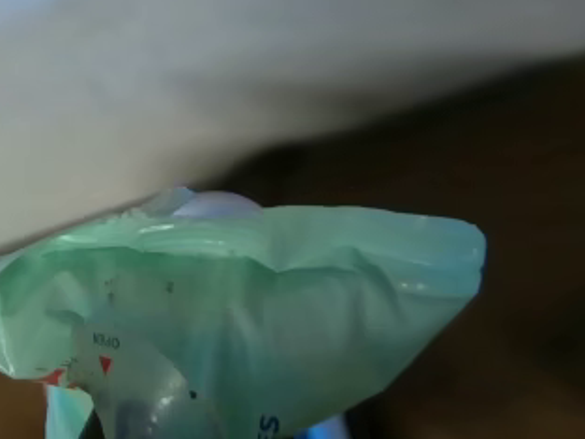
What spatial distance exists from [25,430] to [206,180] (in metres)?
0.15

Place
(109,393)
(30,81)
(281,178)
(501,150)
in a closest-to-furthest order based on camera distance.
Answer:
(109,393)
(30,81)
(501,150)
(281,178)

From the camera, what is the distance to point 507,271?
0.743 feet

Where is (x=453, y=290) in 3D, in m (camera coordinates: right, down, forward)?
(0.022, 0.010, 0.091)

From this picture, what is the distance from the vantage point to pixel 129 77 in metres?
0.21

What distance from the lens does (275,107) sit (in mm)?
243

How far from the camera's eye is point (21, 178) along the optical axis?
26.2 centimetres

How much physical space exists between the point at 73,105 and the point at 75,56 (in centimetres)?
2.7

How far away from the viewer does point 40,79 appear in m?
0.20

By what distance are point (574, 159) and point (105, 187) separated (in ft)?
0.63

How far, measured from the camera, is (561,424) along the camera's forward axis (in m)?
0.20

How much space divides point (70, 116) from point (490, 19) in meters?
0.15

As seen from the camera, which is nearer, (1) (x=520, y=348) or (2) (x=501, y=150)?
(1) (x=520, y=348)

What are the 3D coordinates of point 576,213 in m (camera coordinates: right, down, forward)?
(0.093, -0.002, 0.227)

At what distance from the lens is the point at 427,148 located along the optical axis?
25.4 centimetres

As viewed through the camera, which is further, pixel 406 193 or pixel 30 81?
pixel 406 193

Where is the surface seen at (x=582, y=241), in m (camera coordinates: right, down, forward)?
(0.093, 0.008, 0.223)

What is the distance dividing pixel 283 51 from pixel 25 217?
0.548ft

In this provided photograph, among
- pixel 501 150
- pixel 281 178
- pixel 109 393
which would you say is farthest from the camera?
pixel 281 178

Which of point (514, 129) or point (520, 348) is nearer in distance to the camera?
point (520, 348)

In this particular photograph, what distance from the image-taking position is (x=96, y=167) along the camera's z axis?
0.866 ft

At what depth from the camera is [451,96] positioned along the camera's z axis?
0.26 m
